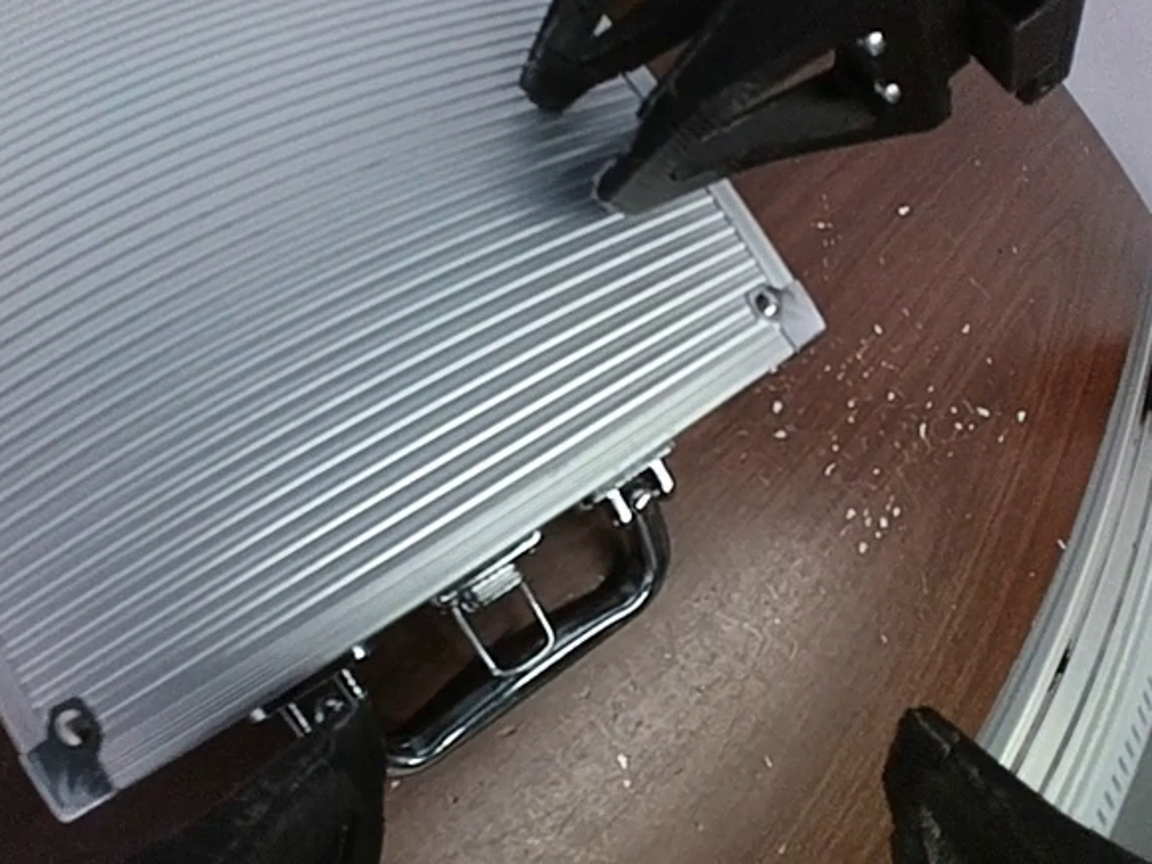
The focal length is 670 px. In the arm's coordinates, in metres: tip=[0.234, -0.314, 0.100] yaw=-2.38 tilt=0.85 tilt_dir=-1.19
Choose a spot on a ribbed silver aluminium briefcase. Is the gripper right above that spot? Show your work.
Ribbed silver aluminium briefcase: pixel (322, 332)
Spot straight below the gripper: (519, 704)
Gap right in the picture ~ -0.055 m
Gap up in the picture ~ 0.071 m
Picture right, in the arm's axes = (cos(yaw), sin(yaw)) = (cos(-2.38), sin(-2.38)) = (-0.724, -0.690)
Picture up, in the arm's axes = (-sin(yaw), cos(yaw)) = (0.690, -0.724)
Move = gap right * picture right + gap up * picture up = -0.055 * (-0.724, -0.690) + 0.071 * (0.690, -0.724) = (0.089, -0.013) m
Target = tip + move = (0.234, -0.314) + (0.089, -0.013) = (0.323, -0.327) m
Distance to move = sqrt(0.089**2 + (-0.013)**2) = 0.090 m
Lined up (within 0.02 m)? 0.090 >= 0.02, so no
